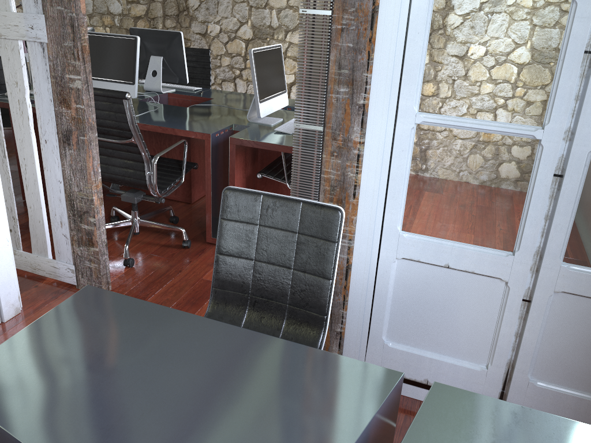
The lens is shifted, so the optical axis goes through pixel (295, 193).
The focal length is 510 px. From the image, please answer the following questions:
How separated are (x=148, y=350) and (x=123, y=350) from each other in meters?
0.06

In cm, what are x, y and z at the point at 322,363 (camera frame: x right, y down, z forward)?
(7, 44, 131)

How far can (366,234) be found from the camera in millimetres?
1952

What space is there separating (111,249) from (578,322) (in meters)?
2.54

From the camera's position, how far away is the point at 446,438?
1.11 meters

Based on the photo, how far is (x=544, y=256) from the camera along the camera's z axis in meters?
1.74

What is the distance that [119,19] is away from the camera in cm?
543

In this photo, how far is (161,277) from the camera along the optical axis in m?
2.90

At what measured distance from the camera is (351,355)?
216cm

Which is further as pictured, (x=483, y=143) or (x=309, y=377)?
(x=483, y=143)

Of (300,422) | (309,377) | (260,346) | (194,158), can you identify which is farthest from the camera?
(194,158)

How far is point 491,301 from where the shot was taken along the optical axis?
188cm

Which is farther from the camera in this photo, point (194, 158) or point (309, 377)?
point (194, 158)

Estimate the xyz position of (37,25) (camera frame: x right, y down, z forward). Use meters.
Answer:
(-1.14, -0.74, 2.27)

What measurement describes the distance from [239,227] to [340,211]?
357 millimetres

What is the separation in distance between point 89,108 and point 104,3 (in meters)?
3.63

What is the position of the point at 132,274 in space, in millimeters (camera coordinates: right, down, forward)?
(-930, 464, 2916)

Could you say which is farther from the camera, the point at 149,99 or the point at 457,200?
the point at 149,99

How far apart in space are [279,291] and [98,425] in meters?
0.74

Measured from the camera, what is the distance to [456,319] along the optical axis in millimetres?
1953

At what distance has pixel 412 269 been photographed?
6.40 ft

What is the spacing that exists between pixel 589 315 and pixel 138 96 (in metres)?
3.35

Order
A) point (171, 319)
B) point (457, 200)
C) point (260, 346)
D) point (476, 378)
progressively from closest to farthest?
point (260, 346) < point (171, 319) < point (457, 200) < point (476, 378)
